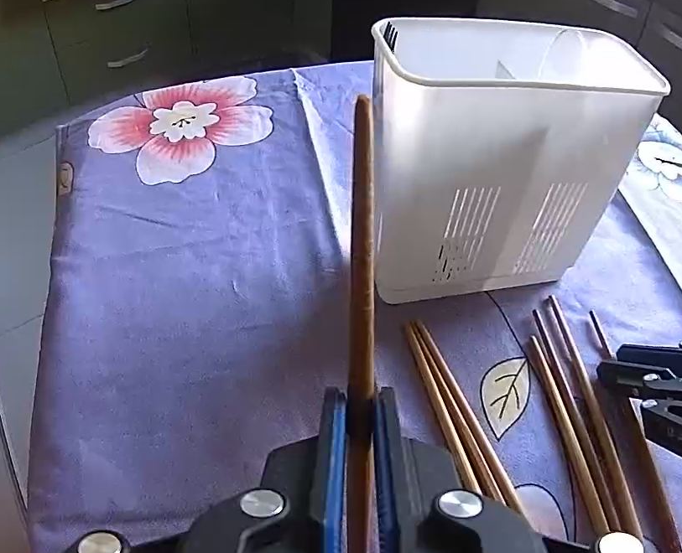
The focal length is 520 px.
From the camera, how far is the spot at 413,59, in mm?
Around 236 mm.
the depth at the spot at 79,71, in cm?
Close to 146.7 cm.
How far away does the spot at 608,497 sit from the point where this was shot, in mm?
Roughly 234 mm.
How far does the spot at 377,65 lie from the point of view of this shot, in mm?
Close to 215 mm.
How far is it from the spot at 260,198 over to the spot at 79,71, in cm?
Somewhere around 150.4 cm.
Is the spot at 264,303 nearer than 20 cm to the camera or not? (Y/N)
N.
